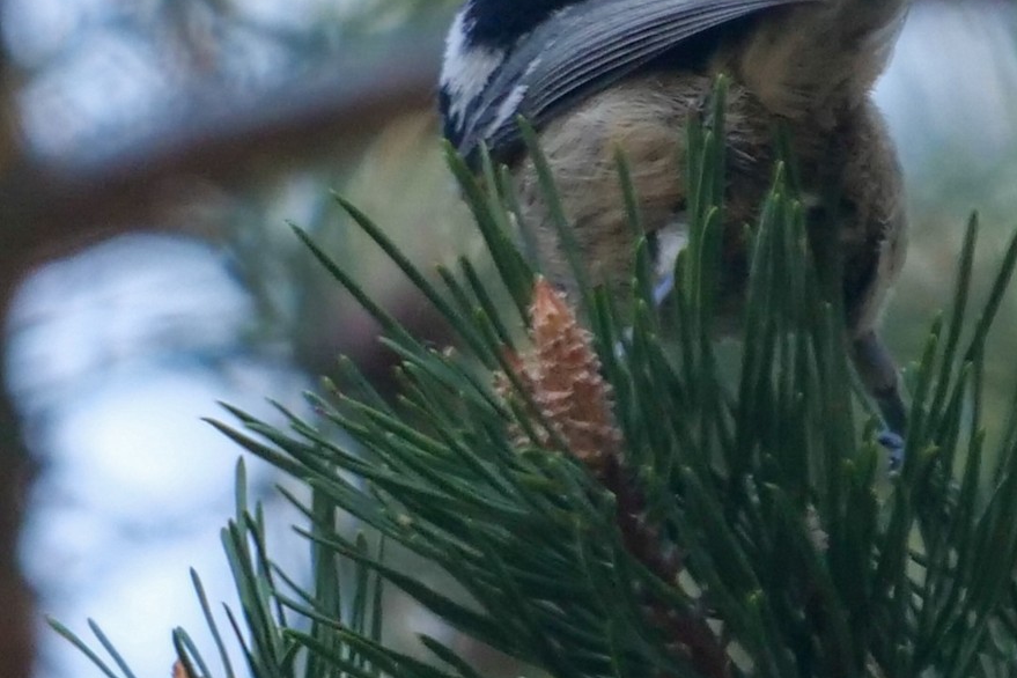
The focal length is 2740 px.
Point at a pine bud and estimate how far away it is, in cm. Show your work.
Position in the image: (567, 383)
Edges: (536, 280), (596, 470)
Apparent span = √((596 − 536)² + (470 − 280)²) = 199 px
True span ≈ 2.1 cm
Depth = focal length × true span ÷ apparent span = 2740 × 2.1 ÷ 199 = 28.9 cm
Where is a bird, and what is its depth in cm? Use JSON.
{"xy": [664, 66], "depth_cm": 39.2}
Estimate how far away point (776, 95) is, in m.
0.377
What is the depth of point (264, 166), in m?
0.459
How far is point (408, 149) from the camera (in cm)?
49.7
